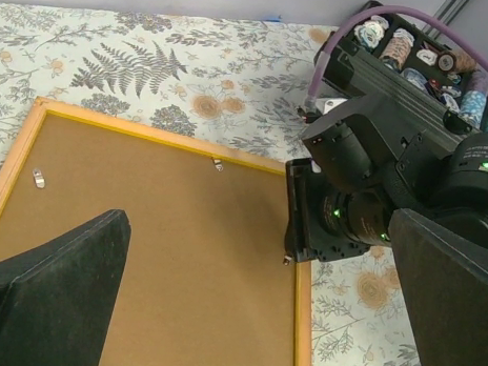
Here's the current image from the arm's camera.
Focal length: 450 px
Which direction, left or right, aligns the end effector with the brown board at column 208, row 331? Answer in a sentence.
Aligning the TCP with the brown board at column 208, row 331 requires a shift to the left.
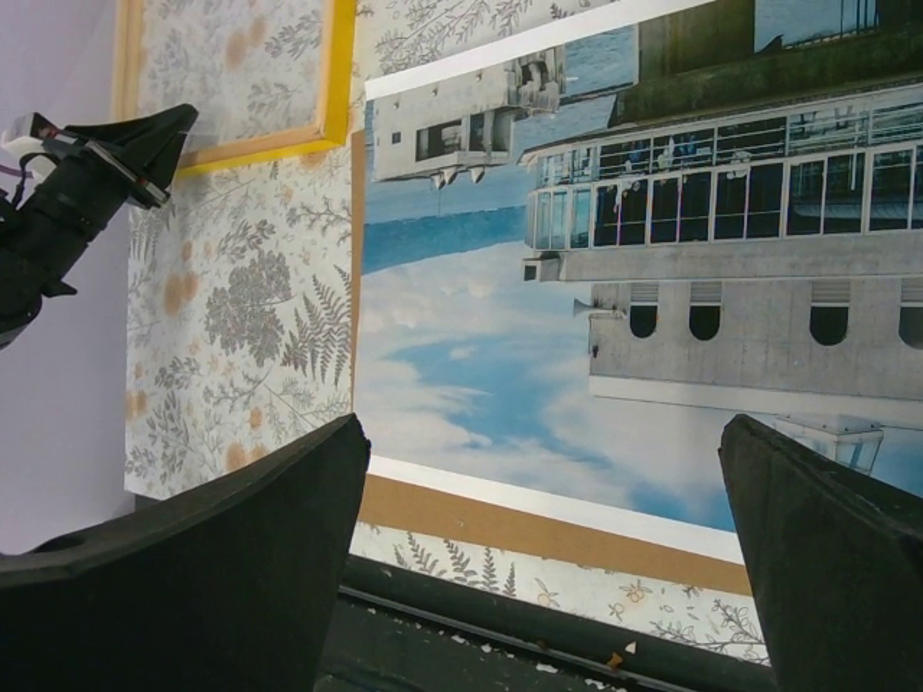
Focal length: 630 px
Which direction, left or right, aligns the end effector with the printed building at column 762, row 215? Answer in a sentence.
Aligning the TCP with the printed building at column 762, row 215 requires a shift to the right.
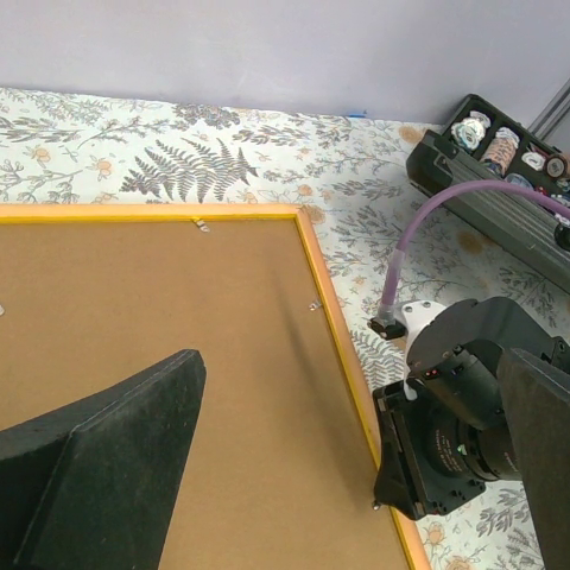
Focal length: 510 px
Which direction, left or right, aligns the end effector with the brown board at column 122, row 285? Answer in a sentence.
Aligning the TCP with the brown board at column 122, row 285 requires a shift to the left.
